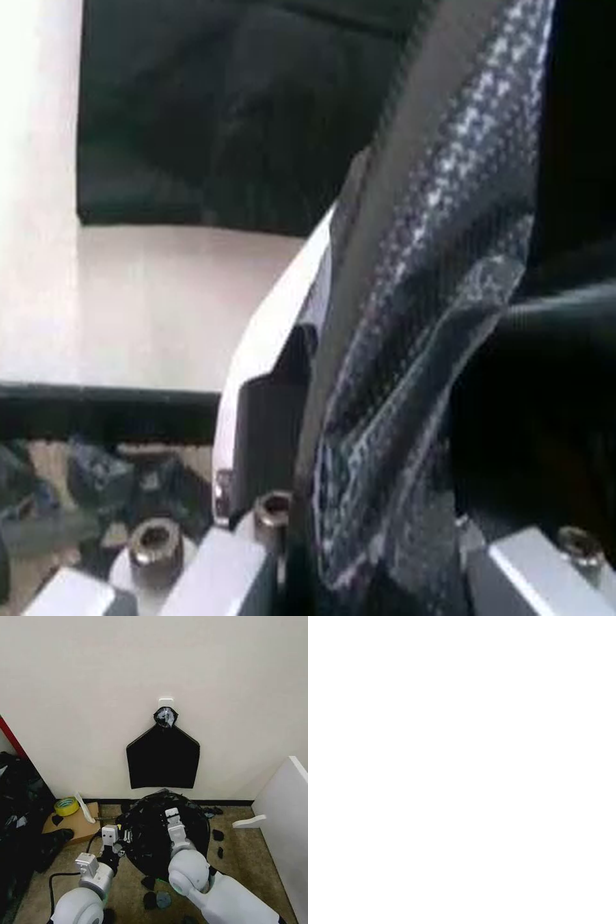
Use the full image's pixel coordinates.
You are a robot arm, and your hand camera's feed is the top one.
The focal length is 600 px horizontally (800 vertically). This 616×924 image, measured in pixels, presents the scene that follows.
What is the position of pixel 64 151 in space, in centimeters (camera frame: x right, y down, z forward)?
(-16.2, -7.7, 39.5)

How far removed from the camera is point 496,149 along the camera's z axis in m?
0.077

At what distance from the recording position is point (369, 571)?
79mm

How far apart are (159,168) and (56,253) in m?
0.110

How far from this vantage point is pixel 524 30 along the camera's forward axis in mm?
77

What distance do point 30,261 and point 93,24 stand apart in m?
0.156

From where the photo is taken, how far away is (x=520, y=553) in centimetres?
8.1

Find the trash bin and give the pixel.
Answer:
[277, 324]

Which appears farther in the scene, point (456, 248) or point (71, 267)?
point (71, 267)

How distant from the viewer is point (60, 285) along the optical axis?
452mm

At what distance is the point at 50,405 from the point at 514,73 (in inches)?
19.76

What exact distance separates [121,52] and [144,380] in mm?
244

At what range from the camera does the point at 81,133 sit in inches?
14.25

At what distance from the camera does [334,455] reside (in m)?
0.078

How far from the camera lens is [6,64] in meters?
0.354

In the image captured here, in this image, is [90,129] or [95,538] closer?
[90,129]

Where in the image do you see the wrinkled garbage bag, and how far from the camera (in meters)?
[423,362], 0.079 meters

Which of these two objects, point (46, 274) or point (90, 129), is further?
point (46, 274)

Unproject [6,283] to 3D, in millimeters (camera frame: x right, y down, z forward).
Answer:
(-225, -13, 436)
